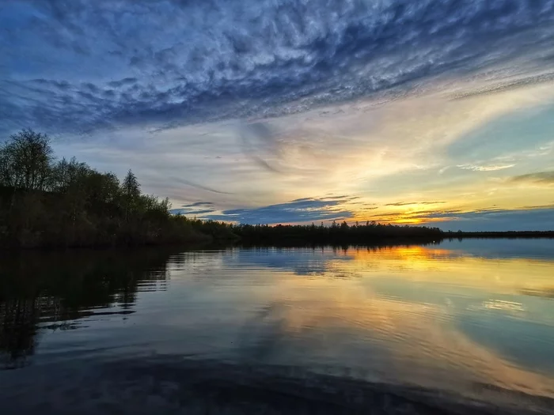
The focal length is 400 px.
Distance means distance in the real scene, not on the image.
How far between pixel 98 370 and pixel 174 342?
103 inches

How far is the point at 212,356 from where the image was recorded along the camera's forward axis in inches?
382

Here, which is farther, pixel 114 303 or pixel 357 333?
pixel 114 303

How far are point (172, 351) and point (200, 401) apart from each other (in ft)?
10.8

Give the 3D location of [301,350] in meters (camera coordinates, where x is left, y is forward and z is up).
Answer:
(-0.61, 10.27, -3.64)

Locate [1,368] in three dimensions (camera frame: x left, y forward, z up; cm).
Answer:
(581, 853, -341)

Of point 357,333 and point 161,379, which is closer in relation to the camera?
point 161,379

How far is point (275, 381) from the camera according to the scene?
314 inches

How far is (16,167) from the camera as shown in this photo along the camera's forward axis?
195 feet

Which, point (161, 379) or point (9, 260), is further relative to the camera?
point (9, 260)

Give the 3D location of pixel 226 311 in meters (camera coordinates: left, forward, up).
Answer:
(1.92, 15.41, -3.99)

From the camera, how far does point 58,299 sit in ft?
57.6

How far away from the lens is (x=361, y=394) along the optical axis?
24.4 feet

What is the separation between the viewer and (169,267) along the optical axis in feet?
116

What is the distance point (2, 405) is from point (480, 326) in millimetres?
13264

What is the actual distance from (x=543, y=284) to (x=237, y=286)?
1778 centimetres

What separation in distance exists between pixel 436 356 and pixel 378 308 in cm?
618

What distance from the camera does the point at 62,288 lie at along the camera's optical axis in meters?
21.2

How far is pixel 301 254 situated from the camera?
56469 mm

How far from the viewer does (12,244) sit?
2159 inches

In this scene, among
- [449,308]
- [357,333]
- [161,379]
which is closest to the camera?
[161,379]

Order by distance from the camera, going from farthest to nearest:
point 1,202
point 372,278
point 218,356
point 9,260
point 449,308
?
point 1,202, point 9,260, point 372,278, point 449,308, point 218,356

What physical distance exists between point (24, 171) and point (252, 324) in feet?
197
